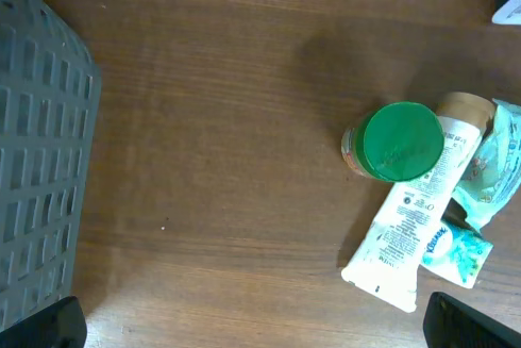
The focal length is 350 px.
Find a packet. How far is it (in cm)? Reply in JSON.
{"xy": [496, 170], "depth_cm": 31.9}
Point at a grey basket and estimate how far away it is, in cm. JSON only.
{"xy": [9, 75], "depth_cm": 20.3}
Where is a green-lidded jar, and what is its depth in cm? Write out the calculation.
Position in the image: (391, 147)
Opposite edges: (376, 113), (413, 178)
Apparent size = √((413 - 376)² + (178 - 113)²) = 75 px
Actual size ≈ 6.1 cm
Distance = focal length · actual size / apparent size = 350 · 6.1 / 75 = 28.5 cm
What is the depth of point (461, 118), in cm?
31.3
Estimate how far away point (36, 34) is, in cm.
22.5
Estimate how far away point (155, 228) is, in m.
0.374
